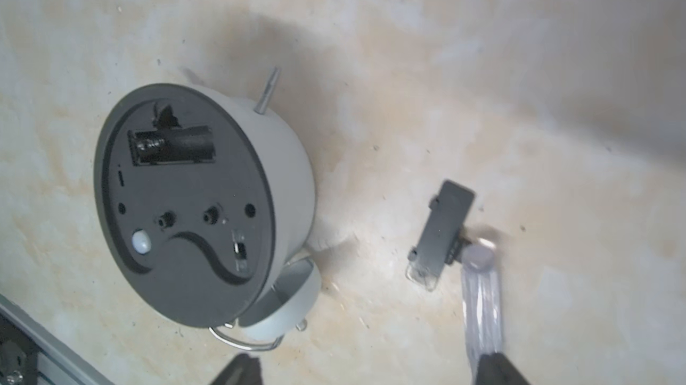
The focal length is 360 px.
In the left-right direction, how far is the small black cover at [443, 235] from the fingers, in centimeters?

Best guess: 3.7 centimeters right.

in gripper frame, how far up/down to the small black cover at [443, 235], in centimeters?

Move the gripper 2.8 centimeters down.

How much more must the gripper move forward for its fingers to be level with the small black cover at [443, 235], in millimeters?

About 83 millimeters.

